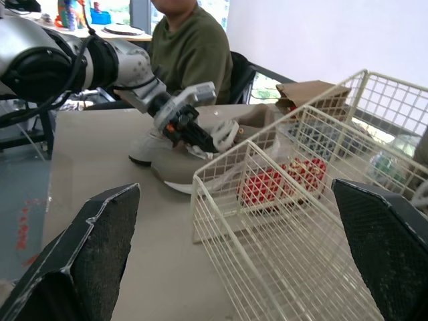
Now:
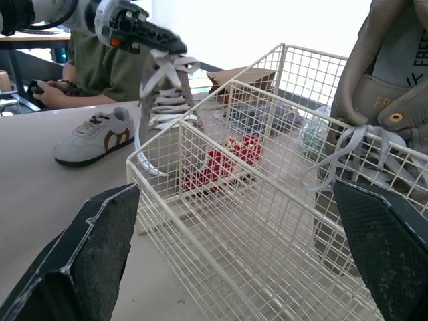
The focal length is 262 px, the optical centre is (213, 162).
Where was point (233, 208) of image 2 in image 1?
[288, 232]
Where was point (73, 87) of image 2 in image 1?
hidden
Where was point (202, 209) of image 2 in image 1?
[258, 228]
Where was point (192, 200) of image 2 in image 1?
[249, 218]
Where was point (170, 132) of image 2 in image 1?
[239, 151]
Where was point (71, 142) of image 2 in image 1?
[145, 143]
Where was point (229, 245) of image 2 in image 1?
[280, 270]
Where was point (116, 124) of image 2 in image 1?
hidden
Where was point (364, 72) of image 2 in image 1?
out of view
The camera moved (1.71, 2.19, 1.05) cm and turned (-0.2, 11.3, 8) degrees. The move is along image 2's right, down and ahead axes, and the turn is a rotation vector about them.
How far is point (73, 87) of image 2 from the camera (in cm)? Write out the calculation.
Same point in image 1: hidden, so can't triangulate
Estimated depth ≈ 105.0 cm
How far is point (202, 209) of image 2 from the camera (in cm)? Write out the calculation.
Same point in image 1: (258, 228)
Lens distortion: small
With the camera's turn undone = (258, 228) rotated by (0.2, -11.3, -8) degrees = (215, 223)
Disparity in y = 223 - 209 = 14 px
Pixels from centre = 223 - 162 = 61 px
Depth = (focal length × move down - pixels from centre × move ahead) / disparity = (262 × 2.19 - 61 × 1.05) / 14 = (573.78 - 64.05) / 14 = 509.73 / 14 = 36.4 cm
